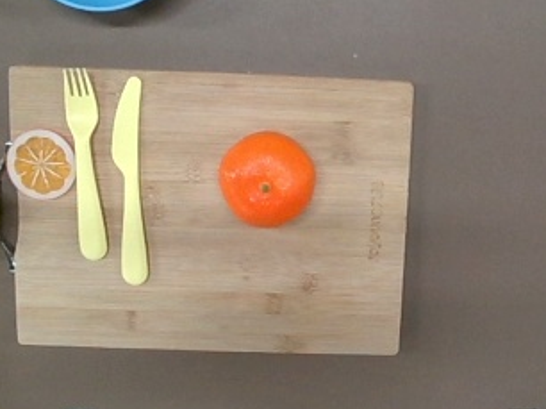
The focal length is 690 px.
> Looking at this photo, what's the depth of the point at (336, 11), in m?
0.564 m
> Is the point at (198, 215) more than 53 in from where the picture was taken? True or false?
false
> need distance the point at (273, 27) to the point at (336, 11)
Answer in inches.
2.1 in
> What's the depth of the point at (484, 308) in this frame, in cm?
60.5 cm
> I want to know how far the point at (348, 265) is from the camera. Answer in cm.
59.4 cm
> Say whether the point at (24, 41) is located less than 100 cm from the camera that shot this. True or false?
true
